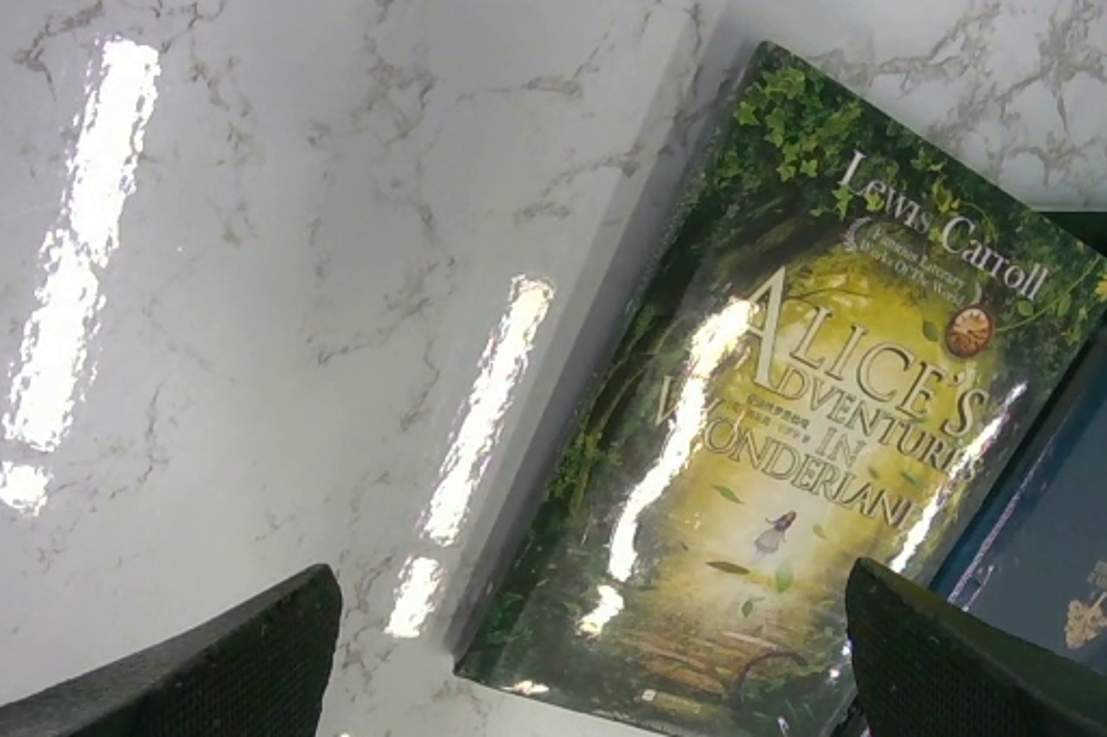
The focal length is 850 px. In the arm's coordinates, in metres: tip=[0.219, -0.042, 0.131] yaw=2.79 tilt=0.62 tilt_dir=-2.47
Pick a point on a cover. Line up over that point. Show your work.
Cover: at (859, 320)
Going straight down, the gripper lands at: (449, 400)
Error right in the picture ~ 0.123 m
Error up in the picture ~ 0.022 m
Picture right, in the arm's axes = (cos(yaw), sin(yaw)) = (cos(2.79), sin(2.79)) = (-0.939, 0.344)
Picture up, in the arm's axes = (-sin(yaw), cos(yaw)) = (-0.344, -0.939)
Move = error right * picture right + error up * picture up = 0.123 * (-0.939, 0.344) + 0.022 * (-0.344, -0.939) = (-0.123, 0.022) m
New position = tip + move = (0.219, -0.042) + (-0.123, 0.022) = (0.096, -0.020) m
Distance to move = sqrt((-0.123)**2 + 0.022**2) = 0.125 m
Already lined up (within 0.02 m)? 0.125 >= 0.02, so no
